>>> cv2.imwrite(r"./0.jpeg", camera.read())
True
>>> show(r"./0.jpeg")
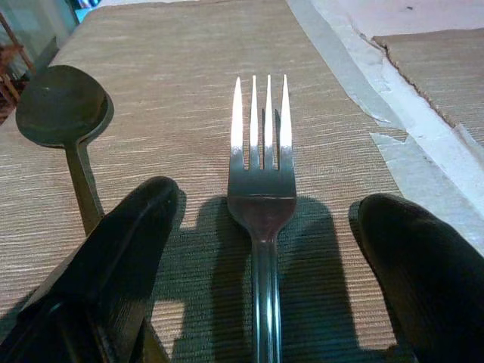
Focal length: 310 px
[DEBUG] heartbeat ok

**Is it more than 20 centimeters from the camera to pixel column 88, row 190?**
no

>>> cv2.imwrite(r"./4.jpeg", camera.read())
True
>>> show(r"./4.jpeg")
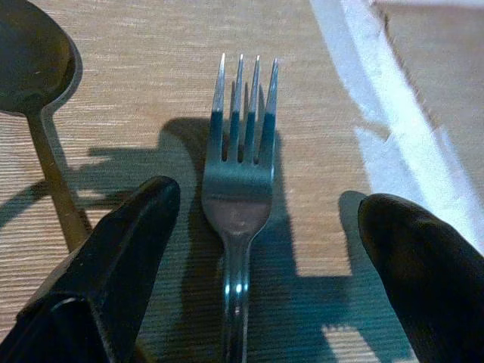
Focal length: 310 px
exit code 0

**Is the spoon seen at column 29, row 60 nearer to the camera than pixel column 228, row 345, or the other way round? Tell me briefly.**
Should be pixel column 228, row 345.

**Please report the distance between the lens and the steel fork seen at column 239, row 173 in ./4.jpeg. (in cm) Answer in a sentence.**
Its depth is about 12 centimeters.

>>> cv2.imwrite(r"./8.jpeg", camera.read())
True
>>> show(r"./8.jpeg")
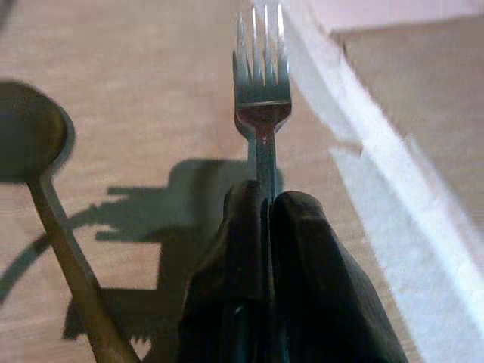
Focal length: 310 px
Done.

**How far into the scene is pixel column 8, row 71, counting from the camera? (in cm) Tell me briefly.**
Depth: 19 centimeters.

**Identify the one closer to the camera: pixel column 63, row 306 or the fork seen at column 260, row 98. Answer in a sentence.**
I'd say pixel column 63, row 306.

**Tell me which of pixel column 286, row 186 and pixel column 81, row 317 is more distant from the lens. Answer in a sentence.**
Pixel column 286, row 186, it's more distant.

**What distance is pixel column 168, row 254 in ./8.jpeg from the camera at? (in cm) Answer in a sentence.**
It's roughly 12 centimeters from the lens.

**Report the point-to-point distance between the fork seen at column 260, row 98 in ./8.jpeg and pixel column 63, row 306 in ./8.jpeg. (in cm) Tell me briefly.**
Around 13 centimeters, point to point.

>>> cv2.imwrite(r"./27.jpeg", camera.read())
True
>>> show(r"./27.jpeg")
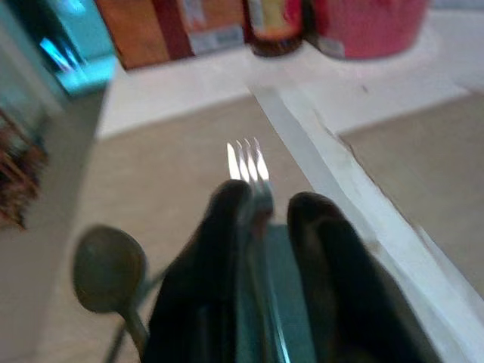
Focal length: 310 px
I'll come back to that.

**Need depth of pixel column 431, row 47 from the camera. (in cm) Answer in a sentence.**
It's roughly 31 centimeters from the lens.

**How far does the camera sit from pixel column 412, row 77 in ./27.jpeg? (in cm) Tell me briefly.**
28 centimeters.

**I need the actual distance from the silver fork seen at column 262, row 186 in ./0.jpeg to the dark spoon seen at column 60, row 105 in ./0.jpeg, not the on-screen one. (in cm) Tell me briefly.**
Roughly 11 centimeters.

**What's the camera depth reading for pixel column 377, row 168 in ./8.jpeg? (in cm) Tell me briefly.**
Approximately 15 centimeters.

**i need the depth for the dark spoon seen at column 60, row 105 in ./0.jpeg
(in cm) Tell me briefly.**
15 centimeters from the camera.

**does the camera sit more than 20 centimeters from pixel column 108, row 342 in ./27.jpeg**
no

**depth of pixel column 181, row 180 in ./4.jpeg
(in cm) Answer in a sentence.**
Its depth is about 12 centimeters.

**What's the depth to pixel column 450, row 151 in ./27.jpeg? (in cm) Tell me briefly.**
21 centimeters from the camera.

